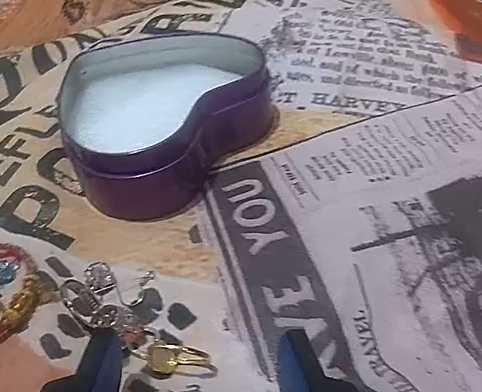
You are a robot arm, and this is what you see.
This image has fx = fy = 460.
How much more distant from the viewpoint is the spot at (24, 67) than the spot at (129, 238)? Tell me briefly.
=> 13.6 centimeters more distance.
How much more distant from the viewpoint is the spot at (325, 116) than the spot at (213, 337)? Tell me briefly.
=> 8.2 centimeters more distance.
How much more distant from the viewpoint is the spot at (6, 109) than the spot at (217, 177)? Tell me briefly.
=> 4.9 centimeters more distance.
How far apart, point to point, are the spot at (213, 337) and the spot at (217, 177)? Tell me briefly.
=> About 8.0 centimeters.
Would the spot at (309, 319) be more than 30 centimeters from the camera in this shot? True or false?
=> False
